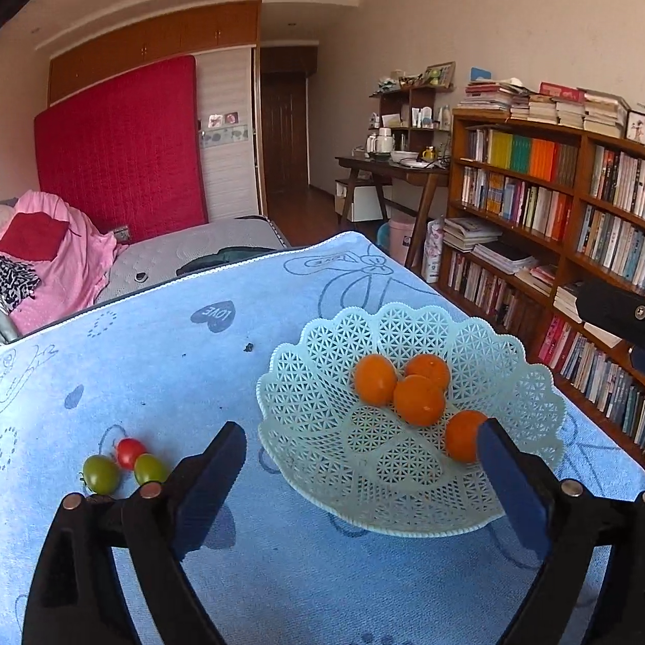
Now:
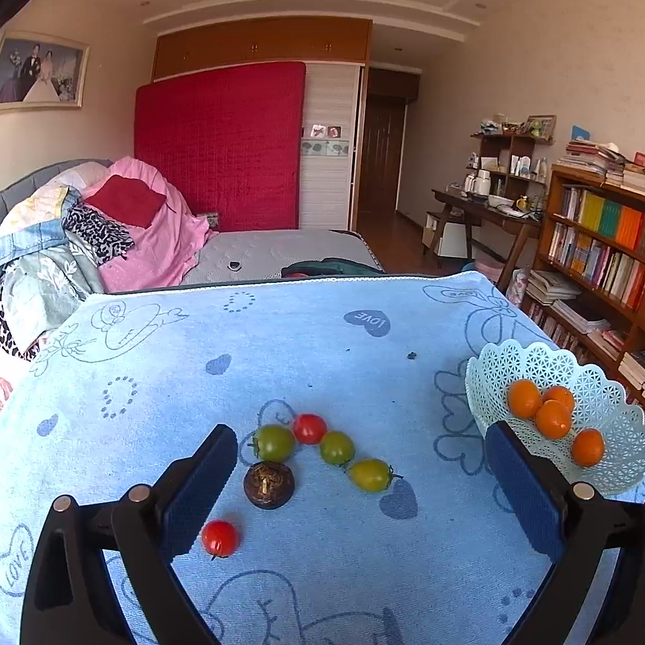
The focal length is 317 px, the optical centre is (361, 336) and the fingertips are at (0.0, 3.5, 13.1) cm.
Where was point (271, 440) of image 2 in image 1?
[95, 472]
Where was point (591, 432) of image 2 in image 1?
[468, 414]
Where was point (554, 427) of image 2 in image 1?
[418, 411]
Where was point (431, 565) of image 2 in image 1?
[254, 603]
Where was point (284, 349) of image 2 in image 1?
[126, 367]
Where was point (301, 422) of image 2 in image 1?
[118, 448]
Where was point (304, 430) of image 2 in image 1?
[124, 456]
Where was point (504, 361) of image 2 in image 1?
[344, 336]
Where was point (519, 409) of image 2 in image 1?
[372, 393]
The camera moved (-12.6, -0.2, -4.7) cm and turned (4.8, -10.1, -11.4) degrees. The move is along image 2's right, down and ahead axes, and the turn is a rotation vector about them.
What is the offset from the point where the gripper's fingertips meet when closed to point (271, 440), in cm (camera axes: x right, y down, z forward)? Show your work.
In image 1: (95, 472)
Lens distortion: too large to triangulate
Depth by eye ≈ 23.5 cm
Right of the camera ≈ -7.1 cm
Down from the camera ≈ 8.3 cm
Offset = (right, down, depth) - fingertips = (-7.1, 8.3, 23.5) - (0.0, 3.5, 13.1) = (-7.1, 4.8, 10.4) cm
Between the fingers? no
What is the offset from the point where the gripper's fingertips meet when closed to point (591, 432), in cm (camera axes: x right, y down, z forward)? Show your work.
In image 1: (468, 414)
Lens distortion: too large to triangulate
Depth by eye ≈ 23.4 cm
Right of the camera ≈ 22.0 cm
Down from the camera ≈ 9.2 cm
Offset = (right, down, depth) - fingertips = (22.0, 9.2, 23.4) - (0.0, 3.5, 13.1) = (22.0, 5.7, 10.3) cm
Between the fingers? no
